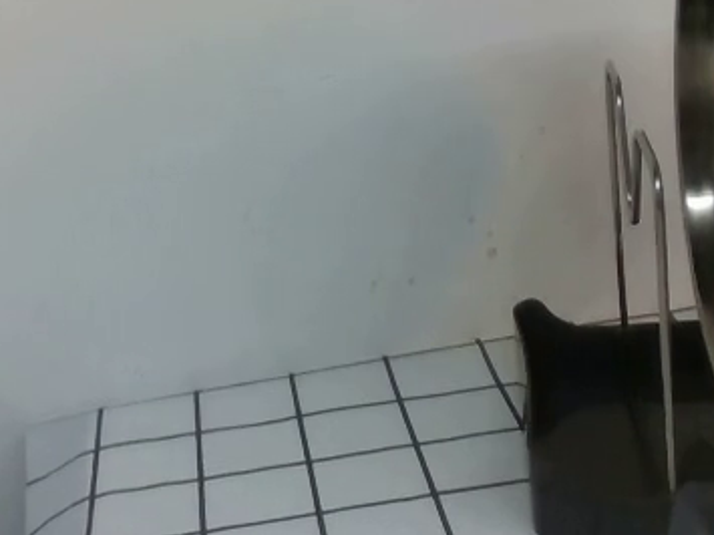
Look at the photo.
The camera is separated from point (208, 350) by 63 cm.
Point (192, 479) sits 55 cm from the camera.
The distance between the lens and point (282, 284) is 62 cm.
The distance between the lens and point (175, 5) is 55 cm.
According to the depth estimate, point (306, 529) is 51 cm from the camera.
